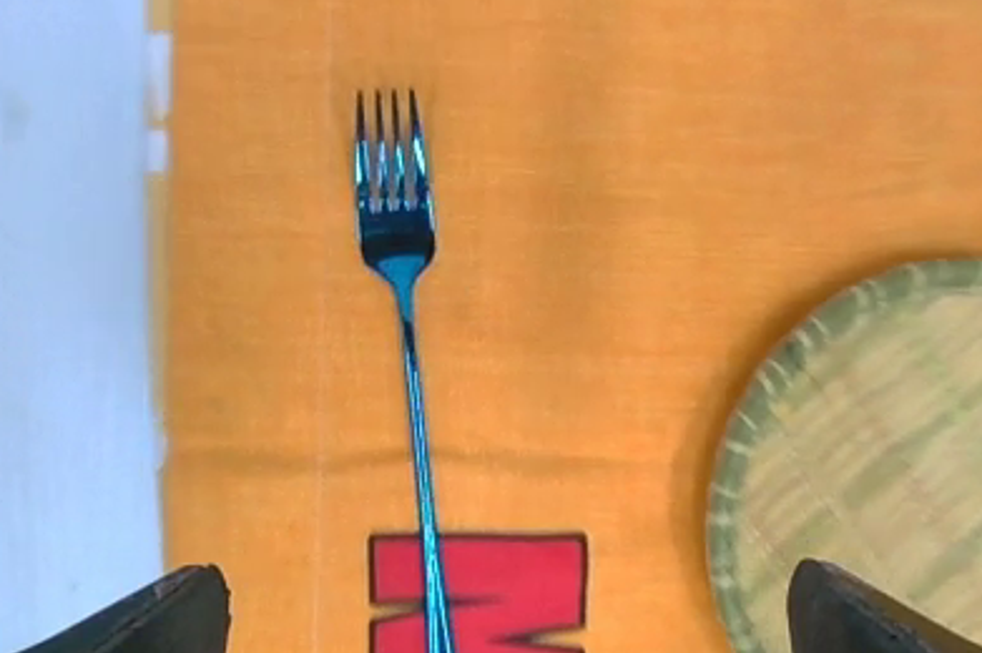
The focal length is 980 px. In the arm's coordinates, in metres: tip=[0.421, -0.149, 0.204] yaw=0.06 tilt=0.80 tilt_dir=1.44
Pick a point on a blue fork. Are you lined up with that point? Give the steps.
Blue fork: pixel (413, 438)
Where the gripper would land if lowered vertically: (407, 477)
Gap right in the picture ≈ 0.002 m
Gap up in the picture ≈ 0.013 m
Picture right, in the arm's axes = (cos(yaw), sin(yaw)) = (cos(0.06), sin(0.06)) = (0.998, 0.060)
Picture up, in the arm's axes = (-sin(yaw), cos(yaw)) = (-0.060, 0.998)
Move = gap right × picture right + gap up × picture up = 0.002 × (0.998, 0.060) + 0.013 × (-0.060, 0.998) = (0.001, 0.013) m
Target = tip + move = (0.421, -0.149) + (0.001, 0.013) = (0.422, -0.136) m
Length of the move = √(0.001² + 0.013²) = 0.013 m
Lined up (within 0.02 m)? 0.013 < 0.02, so yes
